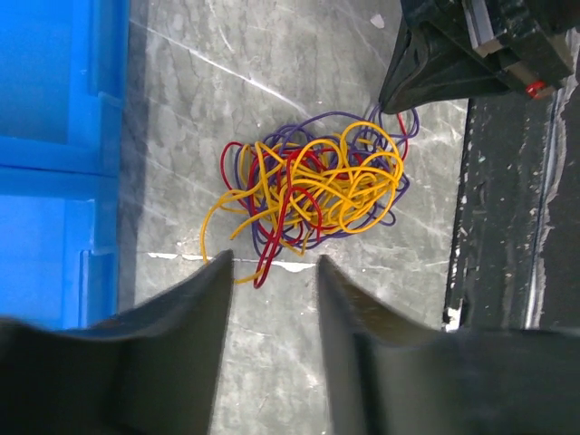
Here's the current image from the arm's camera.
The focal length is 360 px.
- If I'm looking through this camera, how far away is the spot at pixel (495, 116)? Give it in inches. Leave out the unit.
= 10.0
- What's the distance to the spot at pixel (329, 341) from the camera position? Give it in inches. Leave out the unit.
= 3.7
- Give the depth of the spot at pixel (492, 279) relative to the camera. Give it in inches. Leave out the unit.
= 10.3
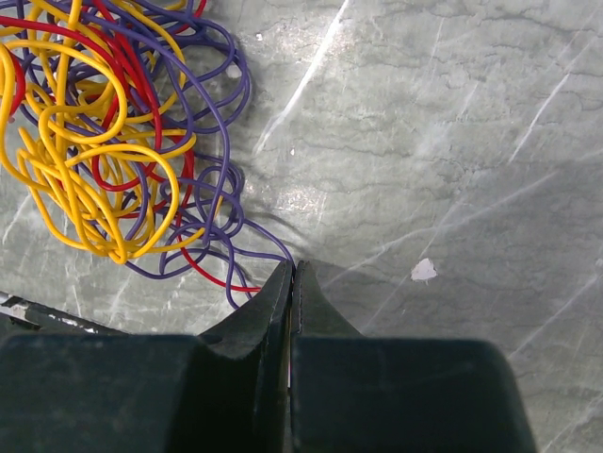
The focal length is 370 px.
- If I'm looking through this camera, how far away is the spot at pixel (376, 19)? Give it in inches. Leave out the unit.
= 5.0
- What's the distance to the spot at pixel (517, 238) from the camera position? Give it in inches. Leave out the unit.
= 5.2
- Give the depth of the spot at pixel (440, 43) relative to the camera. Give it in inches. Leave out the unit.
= 4.9
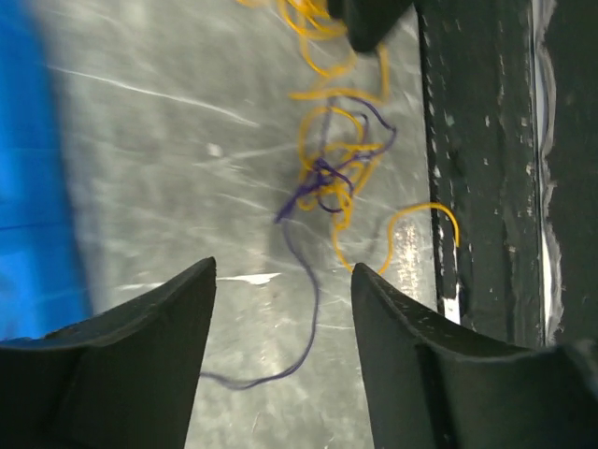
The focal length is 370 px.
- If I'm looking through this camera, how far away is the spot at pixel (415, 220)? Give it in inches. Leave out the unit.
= 9.1
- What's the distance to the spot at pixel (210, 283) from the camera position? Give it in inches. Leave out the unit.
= 5.6
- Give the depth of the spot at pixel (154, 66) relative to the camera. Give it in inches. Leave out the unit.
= 9.2
